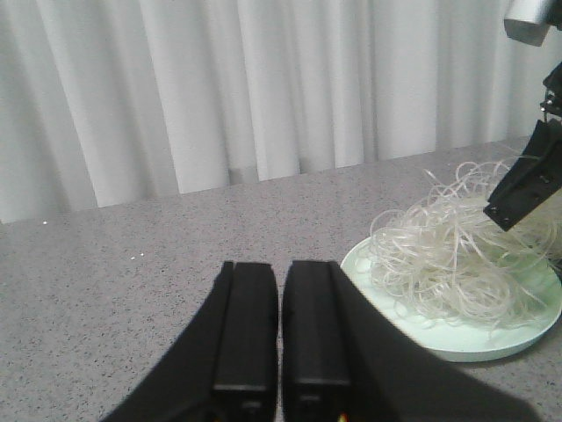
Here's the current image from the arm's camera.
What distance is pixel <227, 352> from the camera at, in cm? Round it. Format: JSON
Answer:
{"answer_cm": 8}
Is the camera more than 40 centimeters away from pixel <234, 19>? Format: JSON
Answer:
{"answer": true}
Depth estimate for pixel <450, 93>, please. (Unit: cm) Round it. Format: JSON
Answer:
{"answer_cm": 74}
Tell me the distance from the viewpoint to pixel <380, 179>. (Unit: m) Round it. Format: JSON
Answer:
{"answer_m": 0.67}
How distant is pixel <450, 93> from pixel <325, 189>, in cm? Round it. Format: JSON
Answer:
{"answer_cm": 28}
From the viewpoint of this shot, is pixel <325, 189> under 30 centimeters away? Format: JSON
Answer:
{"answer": false}
